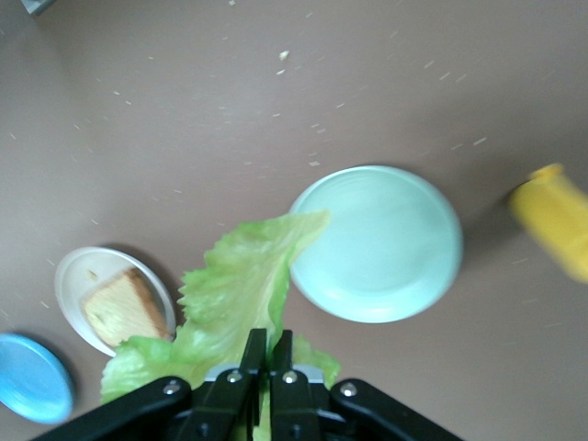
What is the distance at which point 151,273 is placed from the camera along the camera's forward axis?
1.669ft

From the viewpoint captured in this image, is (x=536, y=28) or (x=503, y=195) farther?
(x=503, y=195)

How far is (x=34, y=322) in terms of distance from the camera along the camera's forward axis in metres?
0.638

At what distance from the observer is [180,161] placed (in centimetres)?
45.9

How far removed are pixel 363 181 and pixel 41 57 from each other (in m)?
0.441

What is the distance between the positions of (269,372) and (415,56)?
1.124ft

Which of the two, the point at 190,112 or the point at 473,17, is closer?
the point at 473,17

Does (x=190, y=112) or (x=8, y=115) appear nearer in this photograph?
(x=190, y=112)

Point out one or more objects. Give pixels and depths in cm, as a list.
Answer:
- leaf (235, 295): 16.3 cm

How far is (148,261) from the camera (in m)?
0.530

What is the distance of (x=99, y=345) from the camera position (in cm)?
57.9

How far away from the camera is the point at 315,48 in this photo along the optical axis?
14.82 inches

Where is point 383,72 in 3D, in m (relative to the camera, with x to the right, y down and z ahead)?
(0.091, -0.156, 0.369)

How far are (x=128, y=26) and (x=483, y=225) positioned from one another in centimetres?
47.3

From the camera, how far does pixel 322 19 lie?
0.366 meters

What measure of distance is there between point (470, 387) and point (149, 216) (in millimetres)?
501

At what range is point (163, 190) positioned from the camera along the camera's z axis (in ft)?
1.578

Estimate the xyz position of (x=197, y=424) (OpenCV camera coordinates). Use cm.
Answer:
(-2.5, 5.1, 8.8)
